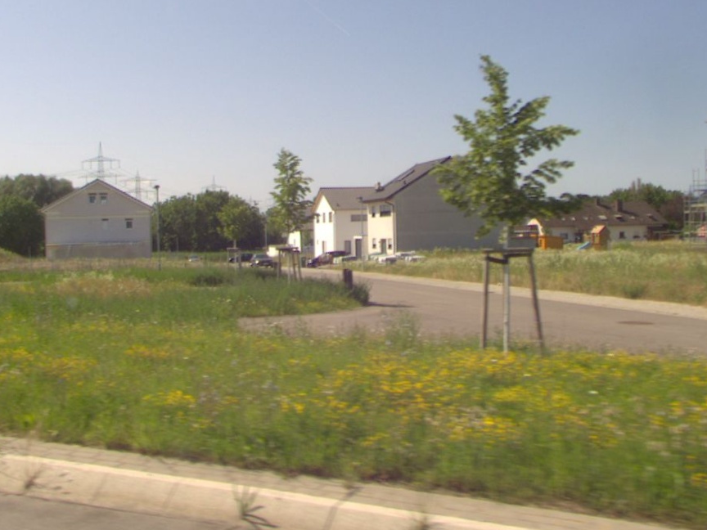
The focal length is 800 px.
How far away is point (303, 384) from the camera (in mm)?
6951

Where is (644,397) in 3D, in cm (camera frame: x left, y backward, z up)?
(-208, -587, -91)

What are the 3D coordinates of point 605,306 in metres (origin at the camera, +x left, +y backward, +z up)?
(-7.77, -25.23, -1.21)

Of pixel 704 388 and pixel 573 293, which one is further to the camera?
pixel 573 293

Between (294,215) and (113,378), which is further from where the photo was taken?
(294,215)

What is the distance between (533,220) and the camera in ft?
37.5

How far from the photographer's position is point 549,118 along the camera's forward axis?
440 inches

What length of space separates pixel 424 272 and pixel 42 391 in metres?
39.7

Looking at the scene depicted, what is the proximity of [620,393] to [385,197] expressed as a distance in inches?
2493

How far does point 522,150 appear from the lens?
1094 centimetres

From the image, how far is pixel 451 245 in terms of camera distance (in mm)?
69751

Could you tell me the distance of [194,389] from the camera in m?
6.72

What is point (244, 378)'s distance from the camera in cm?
681

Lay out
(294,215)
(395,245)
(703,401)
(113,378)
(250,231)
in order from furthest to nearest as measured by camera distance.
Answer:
(395,245), (250,231), (294,215), (113,378), (703,401)

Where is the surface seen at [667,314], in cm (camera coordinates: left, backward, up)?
(-848, -2220, -127)

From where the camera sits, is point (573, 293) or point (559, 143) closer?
point (559, 143)

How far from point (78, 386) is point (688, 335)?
14227mm

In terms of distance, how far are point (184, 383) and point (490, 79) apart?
6.49 meters

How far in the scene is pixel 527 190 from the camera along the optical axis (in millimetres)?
11103

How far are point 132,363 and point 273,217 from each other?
17875 mm

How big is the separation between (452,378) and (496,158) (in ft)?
15.7

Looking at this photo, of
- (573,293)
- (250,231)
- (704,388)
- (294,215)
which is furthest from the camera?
(250,231)

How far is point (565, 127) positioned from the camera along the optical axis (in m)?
10.8
